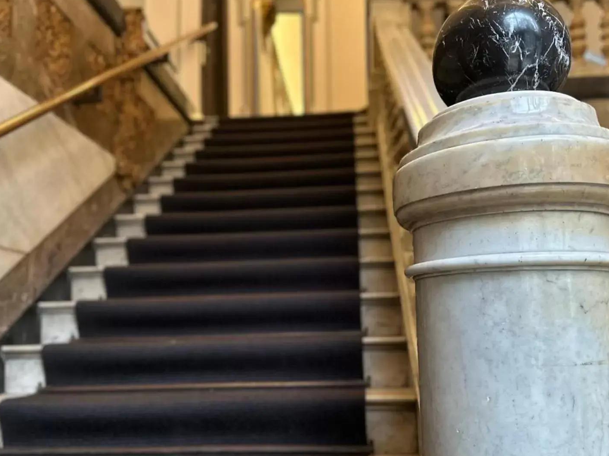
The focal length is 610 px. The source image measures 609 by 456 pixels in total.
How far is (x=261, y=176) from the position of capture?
3573 millimetres

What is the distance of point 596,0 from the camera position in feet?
10.9

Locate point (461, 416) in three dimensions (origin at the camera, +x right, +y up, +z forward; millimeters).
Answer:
(212, -256, 818)

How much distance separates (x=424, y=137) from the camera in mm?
982

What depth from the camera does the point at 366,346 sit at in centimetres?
199

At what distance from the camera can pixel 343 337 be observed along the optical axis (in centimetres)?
207

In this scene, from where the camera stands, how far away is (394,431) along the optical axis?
170 cm

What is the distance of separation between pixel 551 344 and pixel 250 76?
7.21 m

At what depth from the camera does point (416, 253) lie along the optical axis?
933 millimetres

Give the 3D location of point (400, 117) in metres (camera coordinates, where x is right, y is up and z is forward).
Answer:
(0.35, 0.40, 2.24)

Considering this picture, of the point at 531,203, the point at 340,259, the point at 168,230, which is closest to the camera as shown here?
the point at 531,203

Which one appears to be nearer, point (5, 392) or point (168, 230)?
point (5, 392)

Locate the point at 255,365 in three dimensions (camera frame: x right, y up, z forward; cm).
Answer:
(-16, -47, 206)

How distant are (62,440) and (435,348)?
144 centimetres

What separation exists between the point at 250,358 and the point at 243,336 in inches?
5.5

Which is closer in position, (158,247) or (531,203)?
(531,203)

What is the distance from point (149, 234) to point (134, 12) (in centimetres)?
140

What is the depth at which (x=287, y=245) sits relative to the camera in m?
2.78

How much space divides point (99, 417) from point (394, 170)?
143cm

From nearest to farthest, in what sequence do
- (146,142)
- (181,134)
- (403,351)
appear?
(403,351), (146,142), (181,134)

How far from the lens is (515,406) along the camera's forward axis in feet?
2.55

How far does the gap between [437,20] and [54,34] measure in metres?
2.07

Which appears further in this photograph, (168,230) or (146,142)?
(146,142)
